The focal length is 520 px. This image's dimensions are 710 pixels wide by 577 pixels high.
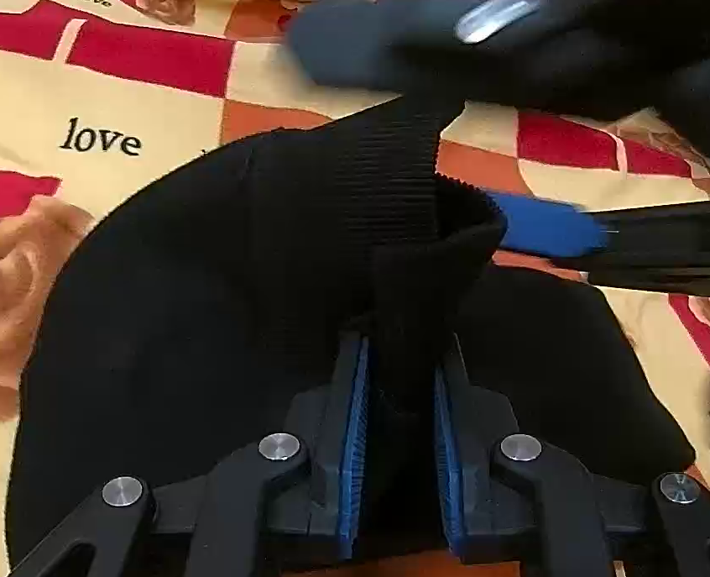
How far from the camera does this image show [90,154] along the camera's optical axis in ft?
1.008

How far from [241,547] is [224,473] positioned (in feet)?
0.055

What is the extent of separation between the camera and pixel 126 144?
1.050 ft

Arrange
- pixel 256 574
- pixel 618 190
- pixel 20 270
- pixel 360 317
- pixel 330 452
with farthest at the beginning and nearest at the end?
pixel 618 190 > pixel 20 270 > pixel 360 317 > pixel 330 452 > pixel 256 574

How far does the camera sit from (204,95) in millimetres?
360

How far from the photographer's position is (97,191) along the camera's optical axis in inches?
11.47

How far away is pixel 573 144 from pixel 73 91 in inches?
17.84

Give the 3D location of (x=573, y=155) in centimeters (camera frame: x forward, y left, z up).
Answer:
(47.9, -21.6, 12.8)

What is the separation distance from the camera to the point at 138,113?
1.096 ft

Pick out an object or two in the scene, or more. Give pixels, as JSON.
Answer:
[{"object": "black pants", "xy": [242, 315]}]

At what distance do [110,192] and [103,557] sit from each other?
0.276 metres

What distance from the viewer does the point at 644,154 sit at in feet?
1.684

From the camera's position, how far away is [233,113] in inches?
14.32

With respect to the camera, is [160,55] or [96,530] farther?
[160,55]

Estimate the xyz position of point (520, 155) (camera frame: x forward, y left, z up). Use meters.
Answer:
(0.457, -0.152, 0.120)

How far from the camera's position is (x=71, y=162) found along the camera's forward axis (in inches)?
11.81

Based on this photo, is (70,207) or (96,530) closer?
(96,530)

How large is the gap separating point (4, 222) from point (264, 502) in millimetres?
262
